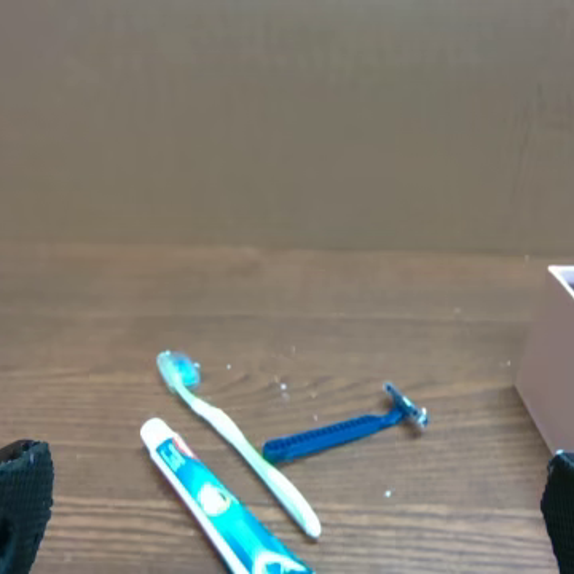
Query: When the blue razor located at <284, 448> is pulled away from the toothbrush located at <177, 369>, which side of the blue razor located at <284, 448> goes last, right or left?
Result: Left
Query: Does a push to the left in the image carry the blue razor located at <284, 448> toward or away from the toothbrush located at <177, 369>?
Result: Toward
